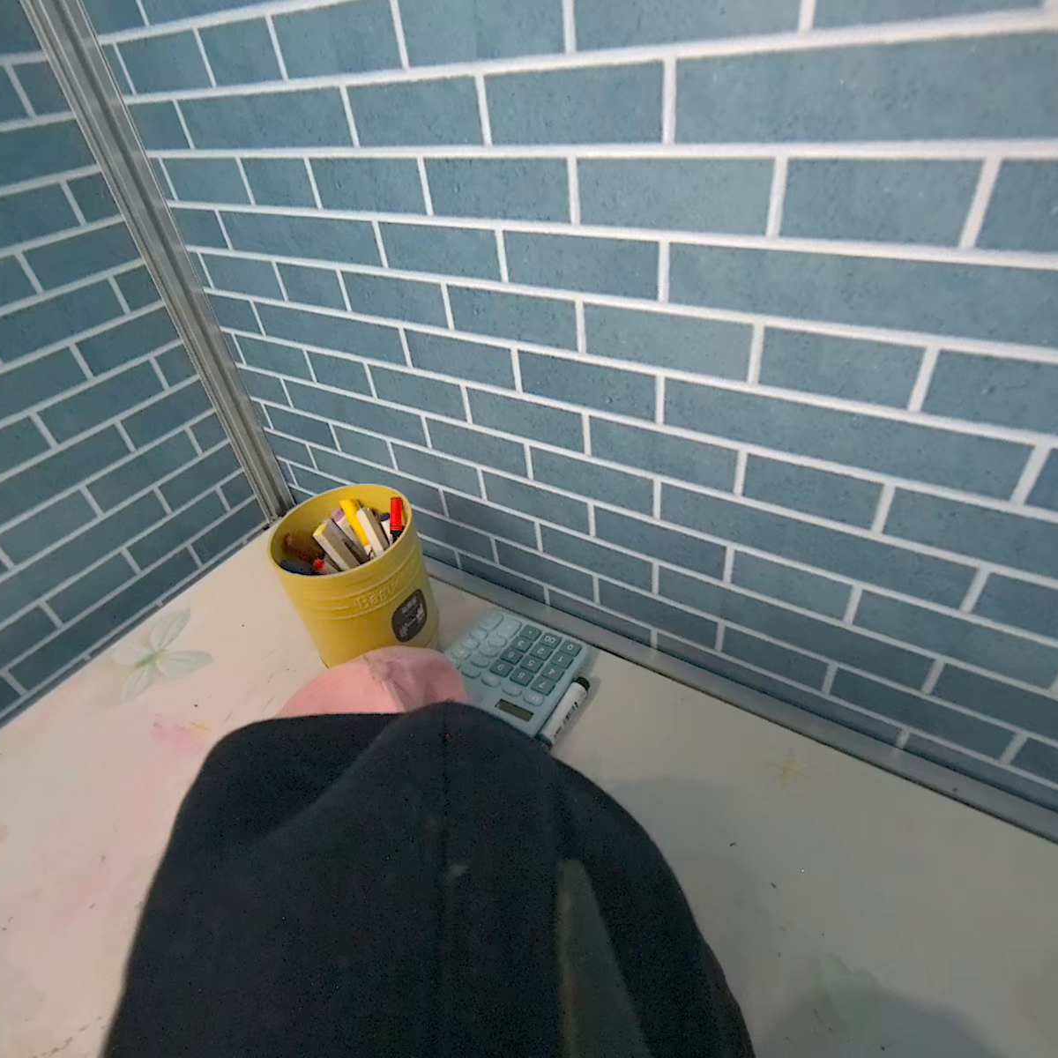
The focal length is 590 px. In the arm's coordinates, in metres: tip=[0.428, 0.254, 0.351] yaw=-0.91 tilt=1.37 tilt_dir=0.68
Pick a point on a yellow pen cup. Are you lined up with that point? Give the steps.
Yellow pen cup: pixel (357, 573)
Where the gripper would land if lowered vertically: below the picture
Gap right in the picture ≈ -0.158 m
Gap up in the picture ≈ 0.299 m
Picture right, in the arm's axes = (cos(yaw), sin(yaw)) = (cos(-0.91), sin(-0.91)) = (0.614, -0.790)
Picture up, in the arm's axes = (-sin(yaw), cos(yaw)) = (0.790, 0.614)
Move = gap right × picture right + gap up × picture up = -0.158 × (0.614, -0.790) + 0.299 × (0.790, 0.614) = (0.139, 0.308) m
Target = tip + move = (0.428, 0.254) + (0.139, 0.308) = (0.567, 0.562) m
Length of the move = √(0.139² + 0.308²) = 0.338 m
Lined up (within 0.02 m)? 0.338 ≥ 0.02, so no
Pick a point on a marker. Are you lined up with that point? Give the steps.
Marker: pixel (566, 710)
Where the gripper would land if lowered vertically: below the picture
Gap right in the picture ≈ -0.008 m
Gap up in the picture ≈ 0.278 m
Picture right, in the arm's axes = (cos(yaw), sin(yaw)) = (cos(-0.91), sin(-0.91)) = (0.614, -0.790)
Picture up, in the arm's axes = (-sin(yaw), cos(yaw)) = (0.790, 0.614)
Move = gap right × picture right + gap up × picture up = -0.008 × (0.614, -0.790) + 0.278 × (0.790, 0.614) = (0.215, 0.177) m
Target = tip + move = (0.428, 0.254) + (0.215, 0.177) = (0.643, 0.431) m
Length of the move = √(0.215² + 0.177²) = 0.278 m
Lined up (within 0.02 m)? 0.278 ≥ 0.02, so no
